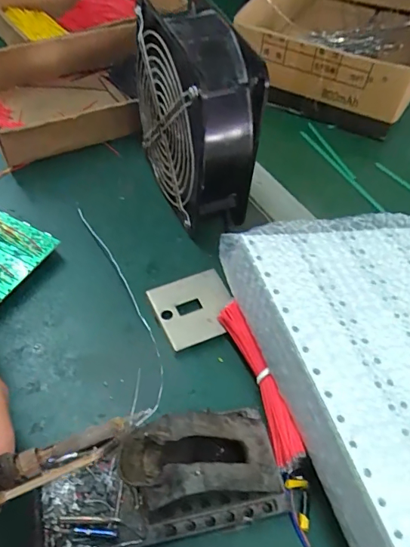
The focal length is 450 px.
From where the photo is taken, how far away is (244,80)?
0.346m

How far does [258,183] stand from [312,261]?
0.171 metres

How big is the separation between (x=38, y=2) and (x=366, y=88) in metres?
0.456

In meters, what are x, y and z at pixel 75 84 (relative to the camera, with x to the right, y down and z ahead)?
(-0.162, -0.231, 0.594)

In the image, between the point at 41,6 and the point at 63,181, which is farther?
the point at 41,6

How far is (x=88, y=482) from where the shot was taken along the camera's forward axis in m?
0.278

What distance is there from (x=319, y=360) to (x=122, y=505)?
0.156m

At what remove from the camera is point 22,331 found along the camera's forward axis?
35.6 centimetres

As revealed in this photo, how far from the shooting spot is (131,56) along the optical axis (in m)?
0.583

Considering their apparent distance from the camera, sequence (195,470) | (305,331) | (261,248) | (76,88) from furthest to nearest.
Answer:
1. (76,88)
2. (261,248)
3. (305,331)
4. (195,470)

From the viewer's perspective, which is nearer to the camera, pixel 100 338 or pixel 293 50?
pixel 100 338

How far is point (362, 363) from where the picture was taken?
28.3cm

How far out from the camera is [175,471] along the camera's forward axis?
22.8 cm

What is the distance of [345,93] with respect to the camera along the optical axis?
533 millimetres

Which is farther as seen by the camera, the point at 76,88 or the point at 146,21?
the point at 76,88

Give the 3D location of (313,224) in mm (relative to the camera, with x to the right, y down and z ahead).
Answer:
(84, -36, 364)

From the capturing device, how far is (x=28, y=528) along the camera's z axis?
0.252 metres

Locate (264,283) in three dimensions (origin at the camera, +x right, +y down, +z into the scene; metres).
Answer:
(0.041, 0.008, 0.313)

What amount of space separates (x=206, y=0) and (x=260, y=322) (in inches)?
10.32

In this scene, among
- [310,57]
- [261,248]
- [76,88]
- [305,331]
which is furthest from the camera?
[76,88]

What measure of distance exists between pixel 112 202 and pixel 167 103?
0.123 metres

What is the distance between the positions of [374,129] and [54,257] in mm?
390

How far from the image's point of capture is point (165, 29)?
1.170 feet
